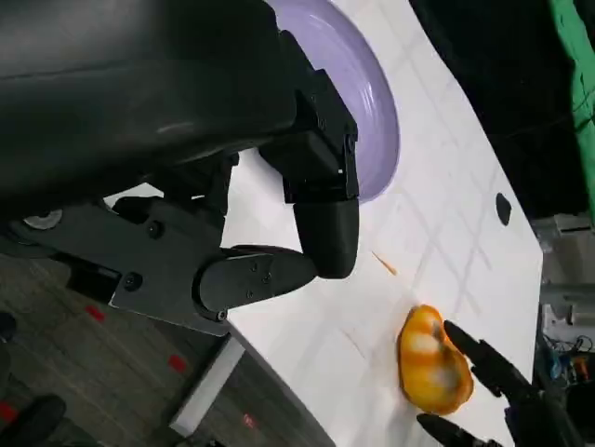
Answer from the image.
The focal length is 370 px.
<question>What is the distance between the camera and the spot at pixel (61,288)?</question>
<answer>81.9 cm</answer>
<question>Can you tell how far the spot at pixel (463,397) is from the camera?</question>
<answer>35.5 cm</answer>
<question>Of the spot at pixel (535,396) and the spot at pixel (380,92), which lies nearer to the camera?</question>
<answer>the spot at pixel (535,396)</answer>
